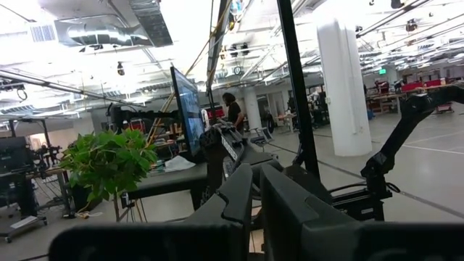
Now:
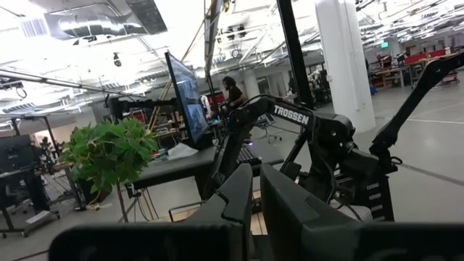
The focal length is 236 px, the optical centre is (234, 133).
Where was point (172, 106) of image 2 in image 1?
[172, 118]
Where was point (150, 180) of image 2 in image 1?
[145, 191]
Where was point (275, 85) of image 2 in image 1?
[274, 104]
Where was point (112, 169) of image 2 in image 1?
[110, 178]
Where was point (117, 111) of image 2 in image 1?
[118, 120]
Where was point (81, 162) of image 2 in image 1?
[81, 169]
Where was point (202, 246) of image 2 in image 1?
on the gripper
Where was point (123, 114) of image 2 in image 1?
[123, 123]
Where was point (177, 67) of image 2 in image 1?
[179, 80]
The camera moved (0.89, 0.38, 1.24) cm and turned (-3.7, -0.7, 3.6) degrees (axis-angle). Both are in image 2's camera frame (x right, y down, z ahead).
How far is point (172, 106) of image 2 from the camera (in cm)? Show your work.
In image 1: (172, 118)
Lens distortion: small
Corrected for the turn = (172, 118) rotated by (3.7, 0.7, -3.6) degrees = (173, 107)
Shift in x = 173 − 172 = 1 px, too small to triangulate
Estimated depth ≈ 131.1 cm
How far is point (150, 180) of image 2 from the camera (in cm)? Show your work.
In image 1: (145, 191)
Lens distortion: small
Corrected for the turn = (145, 191) rotated by (3.7, 0.7, -3.6) degrees = (153, 180)
Shift in x = 153 − 150 = 3 px, too small to triangulate
Estimated depth ≈ 105.3 cm
